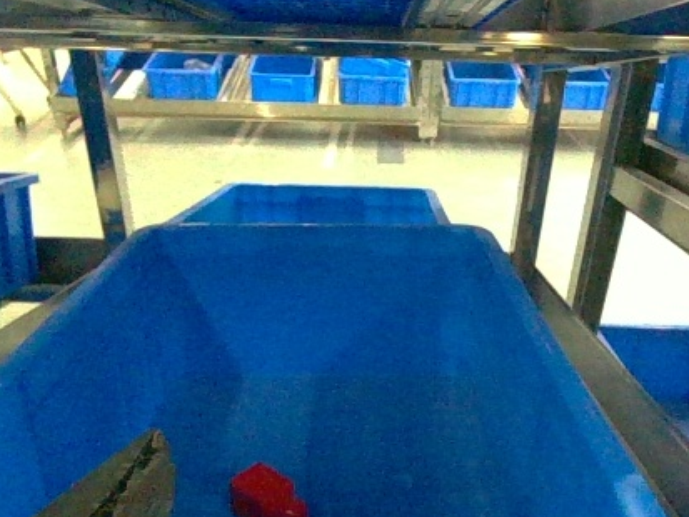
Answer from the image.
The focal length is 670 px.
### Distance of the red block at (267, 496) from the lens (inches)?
Approximately 18.4 inches

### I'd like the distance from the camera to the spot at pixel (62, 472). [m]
Approximately 0.415 metres

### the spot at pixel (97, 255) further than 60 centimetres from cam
Yes

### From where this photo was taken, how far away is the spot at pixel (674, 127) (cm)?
Approximately 96.8 centimetres

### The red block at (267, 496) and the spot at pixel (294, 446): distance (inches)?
Approximately 4.5 inches

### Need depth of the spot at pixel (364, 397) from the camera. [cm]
Approximately 65.1 centimetres

